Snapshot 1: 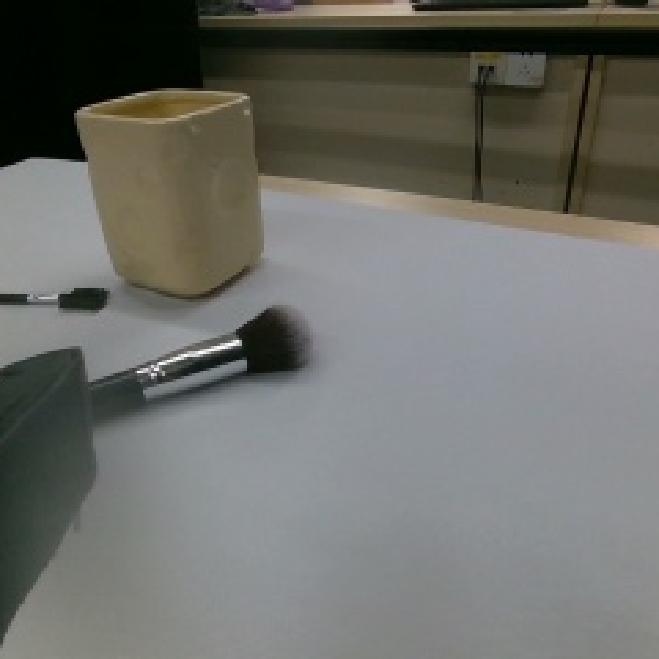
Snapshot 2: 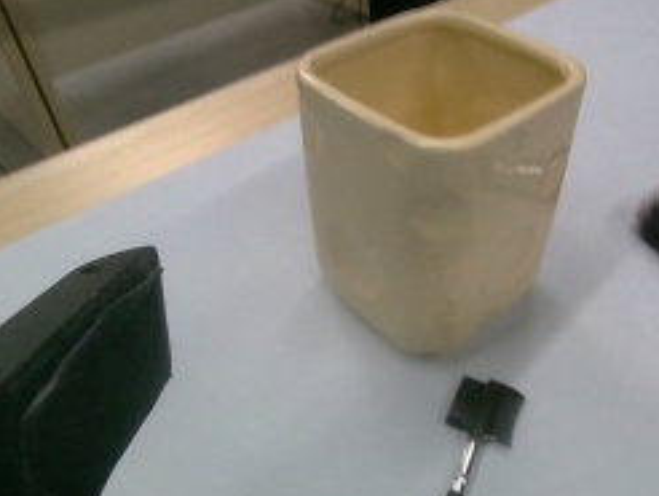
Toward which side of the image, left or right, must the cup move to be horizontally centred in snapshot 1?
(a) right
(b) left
a

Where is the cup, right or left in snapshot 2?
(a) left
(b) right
b

